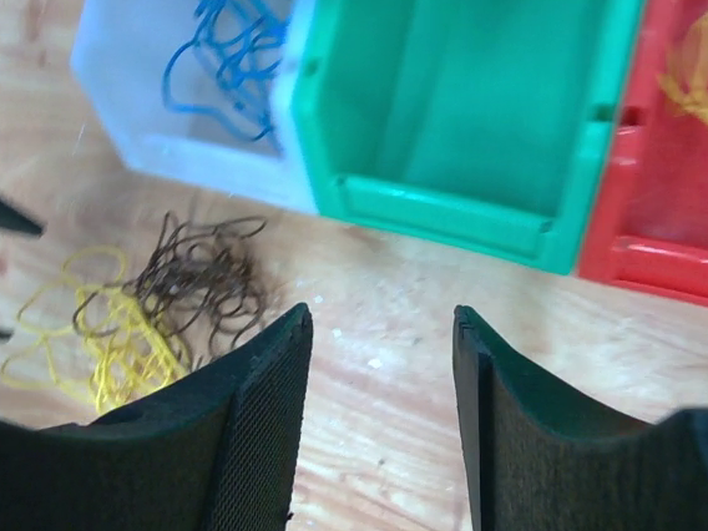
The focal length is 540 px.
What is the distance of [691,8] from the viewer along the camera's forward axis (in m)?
0.23

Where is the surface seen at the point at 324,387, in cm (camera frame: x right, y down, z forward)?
(-1.5, 6.5, 29.3)

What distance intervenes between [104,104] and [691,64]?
280 mm

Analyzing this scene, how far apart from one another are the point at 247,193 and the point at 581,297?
17.3 cm

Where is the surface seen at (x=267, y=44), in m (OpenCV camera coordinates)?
(-0.048, -0.125, 0.304)

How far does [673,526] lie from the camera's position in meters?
0.03

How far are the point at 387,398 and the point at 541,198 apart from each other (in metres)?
0.13

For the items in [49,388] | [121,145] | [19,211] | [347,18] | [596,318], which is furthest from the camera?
[49,388]

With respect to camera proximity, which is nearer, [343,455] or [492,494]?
[492,494]

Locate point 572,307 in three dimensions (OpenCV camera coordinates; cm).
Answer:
(10.4, 2.0, 24.7)

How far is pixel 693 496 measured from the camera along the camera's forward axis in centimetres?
3.1

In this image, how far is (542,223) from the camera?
0.21 metres

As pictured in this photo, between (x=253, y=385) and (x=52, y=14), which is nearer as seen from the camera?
(x=253, y=385)

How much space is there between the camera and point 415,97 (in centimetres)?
27.5

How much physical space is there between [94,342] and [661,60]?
342 millimetres

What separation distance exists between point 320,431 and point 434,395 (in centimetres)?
6.7

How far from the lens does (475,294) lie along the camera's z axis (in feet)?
0.87

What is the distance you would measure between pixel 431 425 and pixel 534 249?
10.8 centimetres

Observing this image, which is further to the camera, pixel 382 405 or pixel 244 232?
pixel 244 232

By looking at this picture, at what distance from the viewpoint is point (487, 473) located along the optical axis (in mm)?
81

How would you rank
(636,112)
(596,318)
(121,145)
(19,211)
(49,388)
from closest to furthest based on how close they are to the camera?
(636,112) < (596,318) < (19,211) < (121,145) < (49,388)

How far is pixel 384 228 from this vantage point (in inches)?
9.83

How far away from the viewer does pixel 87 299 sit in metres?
0.35
